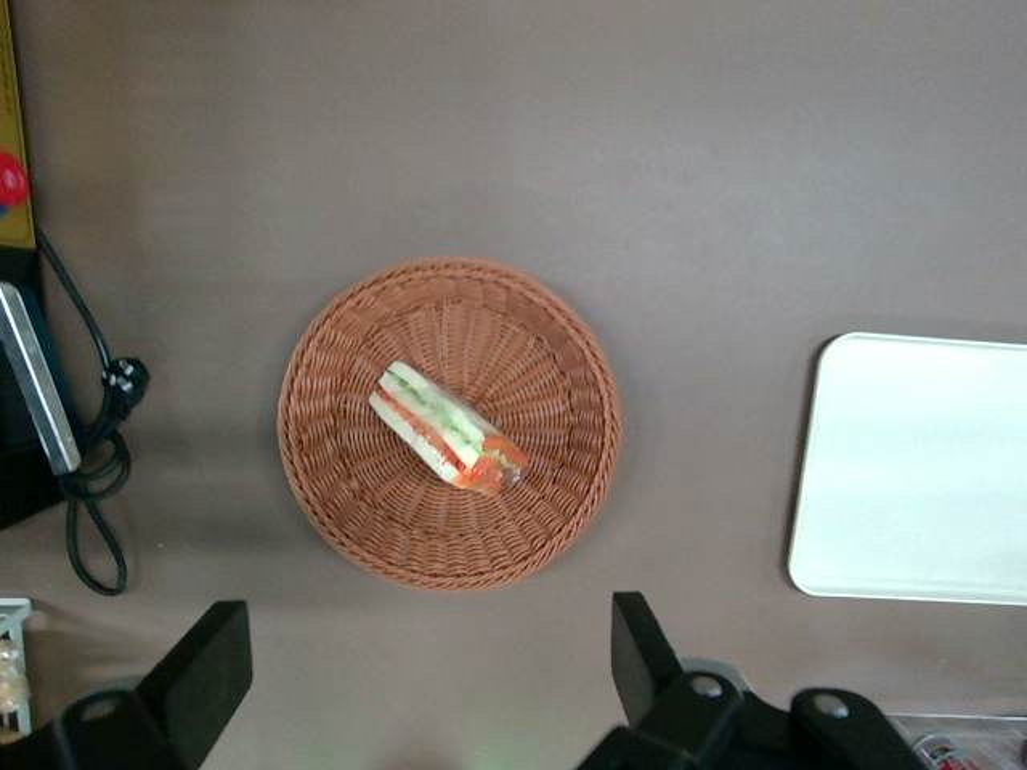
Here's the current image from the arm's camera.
Against the reddish-brown wicker basket at [361, 466], is the cream tray at [915, 469] positioned right or left in this shot?
right

Fingers open to 20 cm. Is the reddish-brown wicker basket at [361, 466] narrow enough for them? True or false?
false

